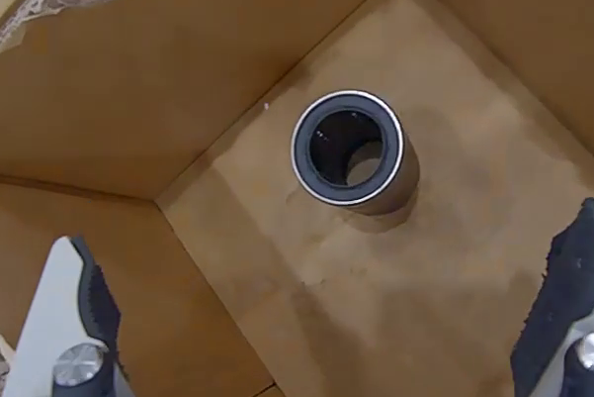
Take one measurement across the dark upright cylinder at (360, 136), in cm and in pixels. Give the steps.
True size ~ 5.1 cm
Endpoints: (342, 208), (371, 94)
Size in the image = sqrt((371 - 342)**2 + (208 - 94)**2) = 118 px
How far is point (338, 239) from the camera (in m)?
0.276
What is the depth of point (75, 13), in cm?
17.1
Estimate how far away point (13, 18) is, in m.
0.162
